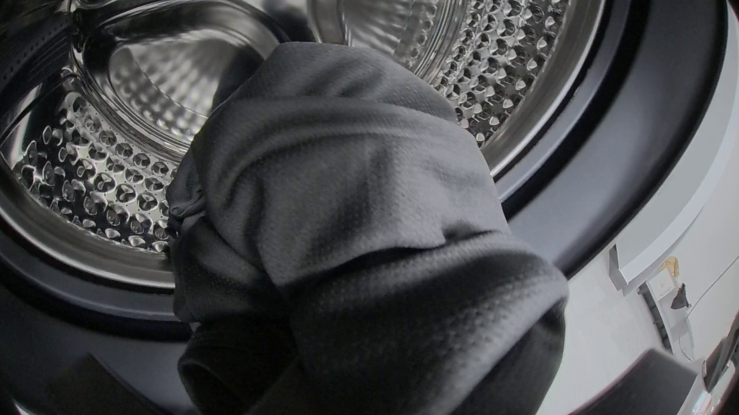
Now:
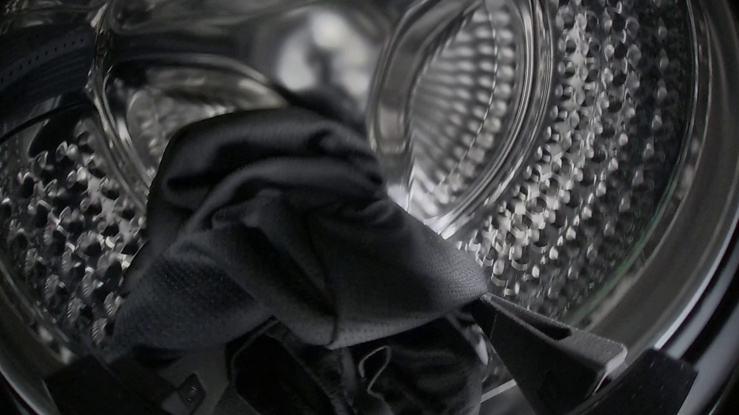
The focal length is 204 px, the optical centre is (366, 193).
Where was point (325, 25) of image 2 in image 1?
out of view
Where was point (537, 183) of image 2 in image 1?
[466, 57]
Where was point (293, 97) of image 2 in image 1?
[250, 11]
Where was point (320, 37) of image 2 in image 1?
out of view
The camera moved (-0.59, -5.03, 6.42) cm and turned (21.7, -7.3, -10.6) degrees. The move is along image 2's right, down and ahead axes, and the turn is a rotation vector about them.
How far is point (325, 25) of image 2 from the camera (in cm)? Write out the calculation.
Same point in image 1: out of view, so can't triangulate
Depth ≈ 10.8 cm
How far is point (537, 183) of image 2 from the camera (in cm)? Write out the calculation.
Same point in image 1: (466, 57)
Lens distortion: too large to triangulate
Depth ≈ 19.1 cm
